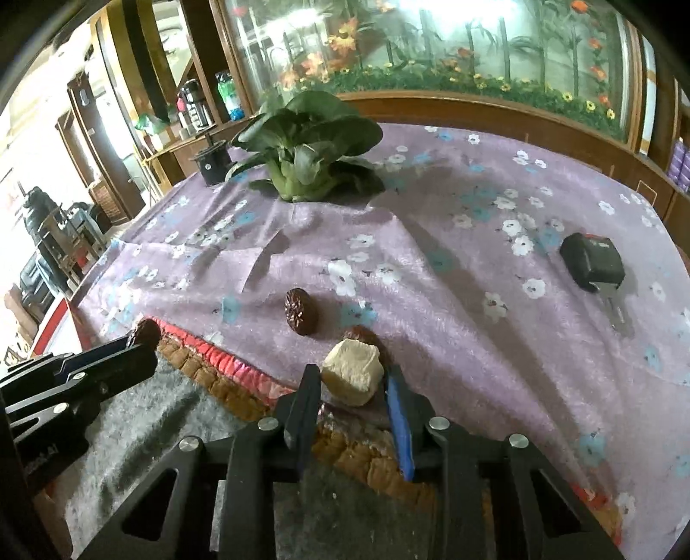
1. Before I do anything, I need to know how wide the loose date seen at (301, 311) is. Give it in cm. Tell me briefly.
To grasp the loose date seen at (301, 311), the gripper must open about 2.1cm.
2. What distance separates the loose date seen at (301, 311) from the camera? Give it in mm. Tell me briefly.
The distance between the lens and the loose date seen at (301, 311) is 153mm.
